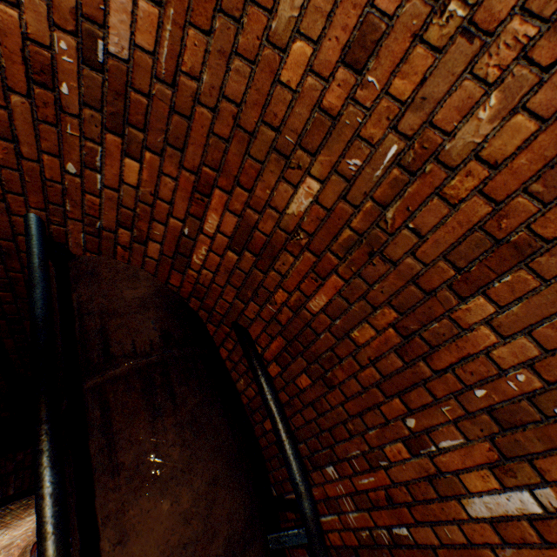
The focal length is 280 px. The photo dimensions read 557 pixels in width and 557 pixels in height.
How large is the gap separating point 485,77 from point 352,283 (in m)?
0.86

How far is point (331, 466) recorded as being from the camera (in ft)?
6.00

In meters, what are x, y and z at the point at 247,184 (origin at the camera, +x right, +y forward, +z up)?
(-0.15, 1.35, 0.46)

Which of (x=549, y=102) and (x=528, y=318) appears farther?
(x=528, y=318)

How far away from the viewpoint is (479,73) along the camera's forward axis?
0.84 m

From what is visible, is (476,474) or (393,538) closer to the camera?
(476,474)

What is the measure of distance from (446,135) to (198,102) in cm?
98

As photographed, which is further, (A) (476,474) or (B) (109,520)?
(B) (109,520)

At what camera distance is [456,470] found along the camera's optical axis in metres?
1.23

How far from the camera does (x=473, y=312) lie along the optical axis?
1.07m

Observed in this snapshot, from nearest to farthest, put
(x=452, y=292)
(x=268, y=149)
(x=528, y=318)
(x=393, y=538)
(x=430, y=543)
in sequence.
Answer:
(x=528, y=318) < (x=452, y=292) < (x=268, y=149) < (x=430, y=543) < (x=393, y=538)

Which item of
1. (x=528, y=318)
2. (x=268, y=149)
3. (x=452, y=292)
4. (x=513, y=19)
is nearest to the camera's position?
(x=513, y=19)

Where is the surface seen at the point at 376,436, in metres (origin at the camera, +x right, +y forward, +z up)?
(0.53, 1.52, -0.86)

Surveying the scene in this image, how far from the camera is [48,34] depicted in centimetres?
106

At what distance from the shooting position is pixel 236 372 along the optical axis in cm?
227

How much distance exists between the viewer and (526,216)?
901 millimetres

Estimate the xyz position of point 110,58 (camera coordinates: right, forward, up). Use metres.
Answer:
(-0.67, 1.11, 0.88)

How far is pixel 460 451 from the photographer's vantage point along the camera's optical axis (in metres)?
1.21

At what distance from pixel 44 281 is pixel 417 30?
2004mm

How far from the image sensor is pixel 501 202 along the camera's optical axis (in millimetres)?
926

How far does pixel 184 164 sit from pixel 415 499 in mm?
2032

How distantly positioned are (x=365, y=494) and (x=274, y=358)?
0.95m

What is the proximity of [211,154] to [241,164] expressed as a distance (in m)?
0.15
